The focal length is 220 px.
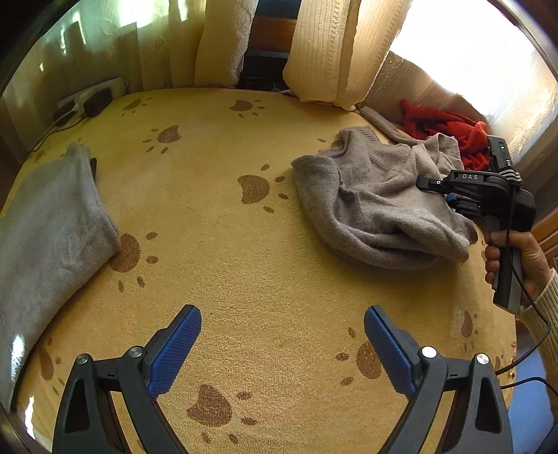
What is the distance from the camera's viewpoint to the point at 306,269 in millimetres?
210

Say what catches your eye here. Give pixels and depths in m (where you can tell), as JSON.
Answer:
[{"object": "folded grey garment", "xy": [49, 244]}, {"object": "yellow paw-print blanket", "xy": [244, 279], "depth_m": 0.195}, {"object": "red garment", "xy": [450, 129]}, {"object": "crumpled grey-taupe knit sweater", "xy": [377, 199], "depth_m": 0.229}]

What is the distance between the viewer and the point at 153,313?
0.164 m

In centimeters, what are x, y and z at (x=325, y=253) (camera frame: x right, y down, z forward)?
(4.6, 0.8, 22.1)

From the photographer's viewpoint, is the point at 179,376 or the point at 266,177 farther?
the point at 266,177

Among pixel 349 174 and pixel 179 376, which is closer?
pixel 179 376

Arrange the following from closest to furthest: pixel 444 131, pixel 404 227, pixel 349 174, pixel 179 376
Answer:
pixel 179 376, pixel 404 227, pixel 349 174, pixel 444 131

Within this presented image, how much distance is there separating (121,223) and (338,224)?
237 millimetres

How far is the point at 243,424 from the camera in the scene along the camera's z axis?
0.453 feet

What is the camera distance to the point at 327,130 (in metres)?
0.316

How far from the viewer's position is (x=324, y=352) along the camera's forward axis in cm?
17.9

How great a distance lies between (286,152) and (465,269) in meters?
0.342

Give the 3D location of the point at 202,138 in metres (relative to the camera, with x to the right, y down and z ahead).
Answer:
(-0.112, -0.151, 0.260)

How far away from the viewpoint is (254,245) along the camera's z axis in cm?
21.0

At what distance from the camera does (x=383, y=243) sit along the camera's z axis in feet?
0.673

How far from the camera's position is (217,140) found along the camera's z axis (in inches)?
10.35

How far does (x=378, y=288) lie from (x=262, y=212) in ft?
0.497

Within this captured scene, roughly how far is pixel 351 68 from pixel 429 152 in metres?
0.205
